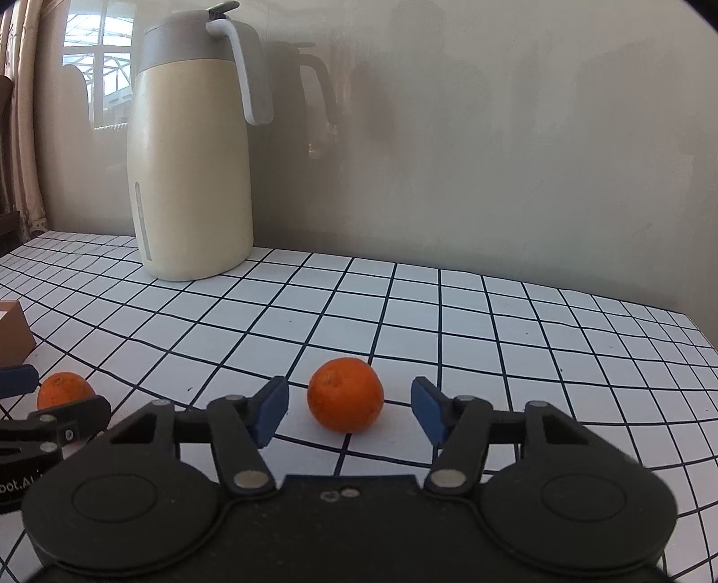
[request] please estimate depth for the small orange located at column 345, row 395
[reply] 15 cm
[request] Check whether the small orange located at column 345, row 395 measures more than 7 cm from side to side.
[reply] No
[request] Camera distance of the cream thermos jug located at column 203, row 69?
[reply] 22 cm
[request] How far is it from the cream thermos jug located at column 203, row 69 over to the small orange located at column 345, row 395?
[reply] 29 cm
